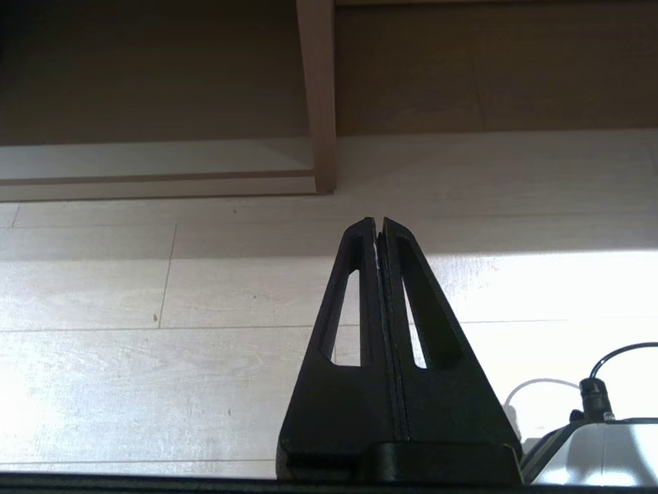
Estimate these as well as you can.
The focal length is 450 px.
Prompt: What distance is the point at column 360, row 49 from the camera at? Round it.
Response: Roughly 39 inches

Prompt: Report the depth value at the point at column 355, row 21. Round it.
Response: Roughly 40 inches

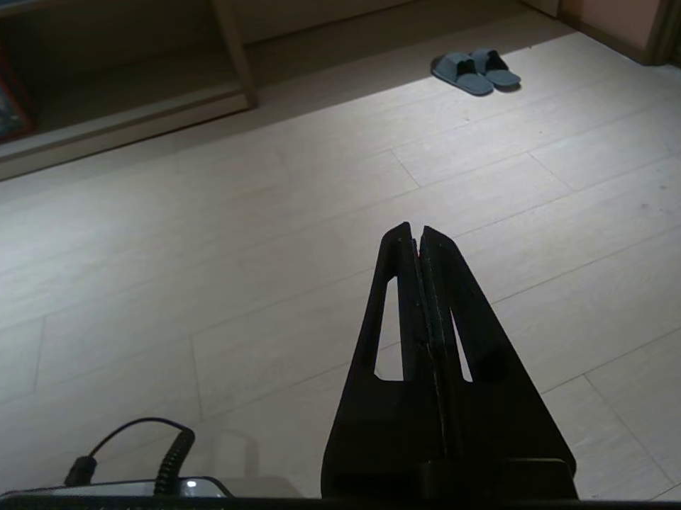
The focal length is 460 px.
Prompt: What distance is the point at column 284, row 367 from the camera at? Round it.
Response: Roughly 33 inches

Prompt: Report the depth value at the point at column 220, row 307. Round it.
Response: Roughly 38 inches

